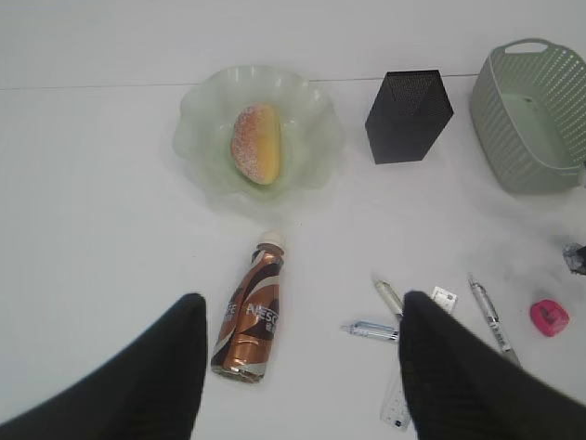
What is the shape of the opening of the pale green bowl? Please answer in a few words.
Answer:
Round, with a wavy rim
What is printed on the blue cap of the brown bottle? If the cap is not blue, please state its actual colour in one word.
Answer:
White
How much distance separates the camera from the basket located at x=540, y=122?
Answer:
0.704 m
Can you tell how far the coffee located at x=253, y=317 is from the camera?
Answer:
0.478 m
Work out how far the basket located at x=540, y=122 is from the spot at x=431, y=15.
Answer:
0.263 m
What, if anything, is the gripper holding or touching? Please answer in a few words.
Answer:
Nothing
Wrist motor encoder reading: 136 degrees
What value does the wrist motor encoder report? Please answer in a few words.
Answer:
136 degrees
